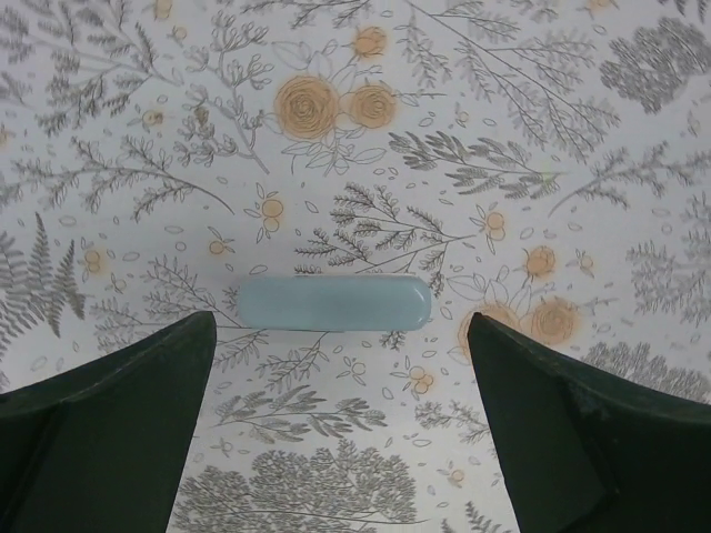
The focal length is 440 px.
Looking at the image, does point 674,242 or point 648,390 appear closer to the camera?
point 648,390

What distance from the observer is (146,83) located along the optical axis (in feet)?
0.875

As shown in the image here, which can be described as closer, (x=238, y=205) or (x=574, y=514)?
(x=574, y=514)

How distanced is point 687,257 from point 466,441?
0.599 ft

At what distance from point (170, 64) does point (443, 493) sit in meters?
0.320

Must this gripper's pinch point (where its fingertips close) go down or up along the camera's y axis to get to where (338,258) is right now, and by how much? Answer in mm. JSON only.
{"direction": "up", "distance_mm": 26}

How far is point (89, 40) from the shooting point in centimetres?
26.6

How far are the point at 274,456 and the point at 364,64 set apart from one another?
0.826 ft

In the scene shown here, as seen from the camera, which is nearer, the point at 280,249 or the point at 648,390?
the point at 648,390

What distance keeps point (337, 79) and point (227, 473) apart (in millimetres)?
257

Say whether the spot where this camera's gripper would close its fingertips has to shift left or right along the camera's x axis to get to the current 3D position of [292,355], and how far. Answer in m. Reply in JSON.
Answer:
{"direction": "left", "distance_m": 0.033}

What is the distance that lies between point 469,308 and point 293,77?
180 mm

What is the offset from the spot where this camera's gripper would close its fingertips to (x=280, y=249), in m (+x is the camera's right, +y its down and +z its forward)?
(-0.040, -0.031, 0.122)

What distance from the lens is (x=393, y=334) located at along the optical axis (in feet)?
0.897

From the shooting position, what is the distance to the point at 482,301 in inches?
10.74

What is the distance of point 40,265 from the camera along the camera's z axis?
27.1 centimetres

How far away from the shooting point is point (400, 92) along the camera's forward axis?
0.878 ft

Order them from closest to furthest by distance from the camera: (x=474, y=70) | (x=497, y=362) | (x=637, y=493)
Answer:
1. (x=637, y=493)
2. (x=497, y=362)
3. (x=474, y=70)

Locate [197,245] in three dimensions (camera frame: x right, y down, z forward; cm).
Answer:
(-9.3, -1.5, 27.1)

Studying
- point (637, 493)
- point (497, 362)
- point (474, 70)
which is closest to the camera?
point (637, 493)

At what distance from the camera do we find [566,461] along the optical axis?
3.38 inches

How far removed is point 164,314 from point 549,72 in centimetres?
28.3

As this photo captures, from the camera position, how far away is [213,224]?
0.886 feet

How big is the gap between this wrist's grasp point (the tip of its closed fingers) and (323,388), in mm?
138

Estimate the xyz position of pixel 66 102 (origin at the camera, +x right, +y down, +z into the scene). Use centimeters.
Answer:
(-17.4, -10.4, 26.7)

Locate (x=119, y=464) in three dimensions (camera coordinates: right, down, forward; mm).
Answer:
(-46, 39, 87)

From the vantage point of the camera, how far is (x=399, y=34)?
0.874 ft
